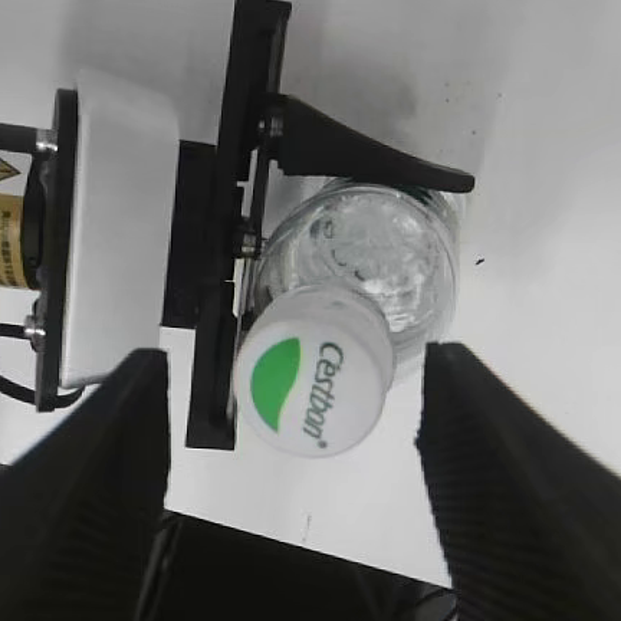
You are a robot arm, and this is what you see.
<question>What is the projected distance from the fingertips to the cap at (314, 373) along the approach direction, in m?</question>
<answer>0.017</answer>
